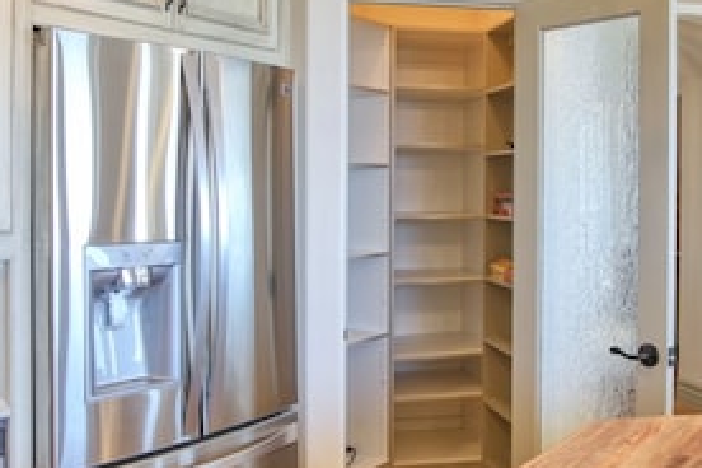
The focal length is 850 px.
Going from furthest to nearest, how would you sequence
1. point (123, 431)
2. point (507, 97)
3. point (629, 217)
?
1. point (507, 97)
2. point (629, 217)
3. point (123, 431)

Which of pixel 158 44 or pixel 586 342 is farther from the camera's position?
pixel 586 342

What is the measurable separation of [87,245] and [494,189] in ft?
7.18

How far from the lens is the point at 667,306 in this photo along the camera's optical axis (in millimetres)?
2479

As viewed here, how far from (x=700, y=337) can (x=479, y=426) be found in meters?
2.32

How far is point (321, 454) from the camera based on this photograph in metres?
2.84

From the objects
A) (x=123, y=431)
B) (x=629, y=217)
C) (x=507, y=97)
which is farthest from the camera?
(x=507, y=97)

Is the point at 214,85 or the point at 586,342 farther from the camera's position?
the point at 586,342

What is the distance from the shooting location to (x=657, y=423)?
182 cm

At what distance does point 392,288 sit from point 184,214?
1681 millimetres

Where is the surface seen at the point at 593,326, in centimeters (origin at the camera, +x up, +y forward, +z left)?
(-31, 285, -82)

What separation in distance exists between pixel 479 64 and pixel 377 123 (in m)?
0.61

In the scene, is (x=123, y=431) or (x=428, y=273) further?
(x=428, y=273)

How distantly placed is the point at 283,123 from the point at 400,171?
1.40 meters

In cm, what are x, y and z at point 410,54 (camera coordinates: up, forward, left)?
(84, 390, -28)

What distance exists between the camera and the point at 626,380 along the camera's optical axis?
269cm

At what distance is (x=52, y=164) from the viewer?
79.0 inches

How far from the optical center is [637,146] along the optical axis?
2.60 metres

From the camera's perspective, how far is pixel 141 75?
215 centimetres

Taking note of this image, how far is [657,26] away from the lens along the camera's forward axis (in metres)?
2.42

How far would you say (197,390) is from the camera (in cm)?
233

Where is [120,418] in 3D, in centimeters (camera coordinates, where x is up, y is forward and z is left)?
(-45, 215, 57)

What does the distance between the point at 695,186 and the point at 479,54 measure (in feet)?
7.83
